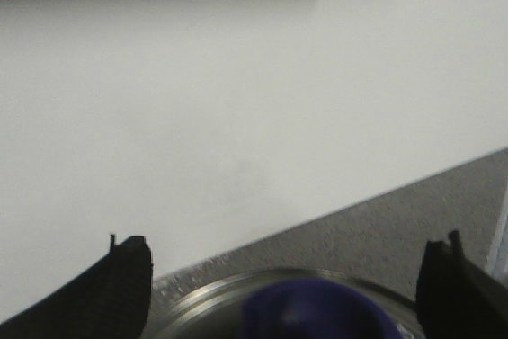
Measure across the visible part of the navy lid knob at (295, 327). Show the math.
True span ≈ 5.6 cm
Edges: (240, 327), (396, 327)
Span in pixels = 396 − 240 = 156 px
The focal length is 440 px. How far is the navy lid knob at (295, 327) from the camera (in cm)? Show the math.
Distance = focal length × true span / span in pixels = 440 × 5.6 / 156 = 15.8 cm
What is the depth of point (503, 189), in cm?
59.2
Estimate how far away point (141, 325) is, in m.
0.103
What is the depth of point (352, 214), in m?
0.531
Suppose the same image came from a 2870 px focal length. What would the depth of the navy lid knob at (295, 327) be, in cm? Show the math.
Distance = focal length × true span / span in pixels = 2870 × 5.6 / 156 = 103.0 cm
